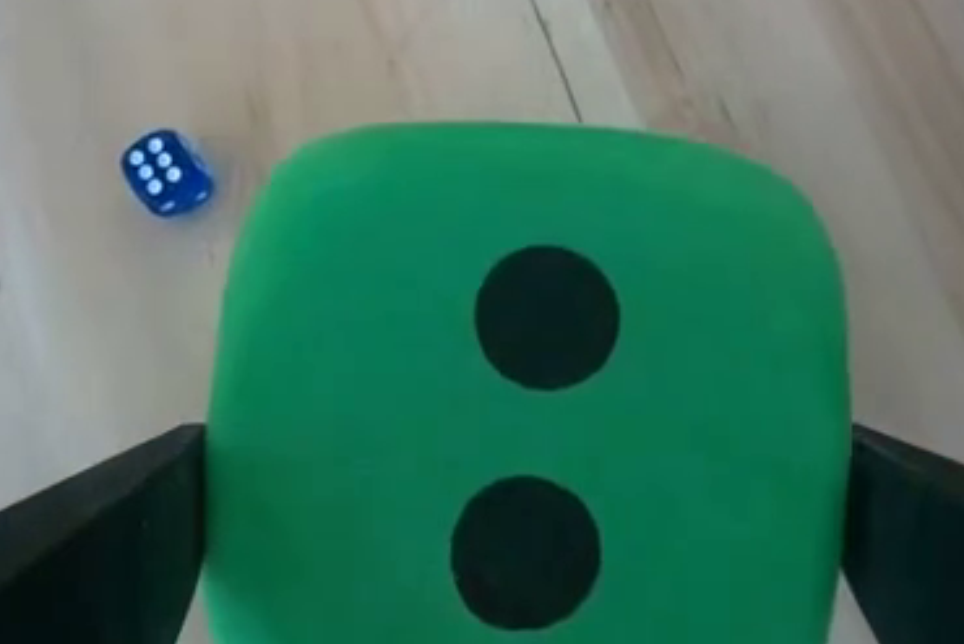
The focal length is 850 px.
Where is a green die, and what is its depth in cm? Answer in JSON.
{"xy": [527, 426], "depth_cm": 9.9}
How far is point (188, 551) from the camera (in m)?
0.10
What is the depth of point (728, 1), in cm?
18.2
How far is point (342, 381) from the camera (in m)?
0.10
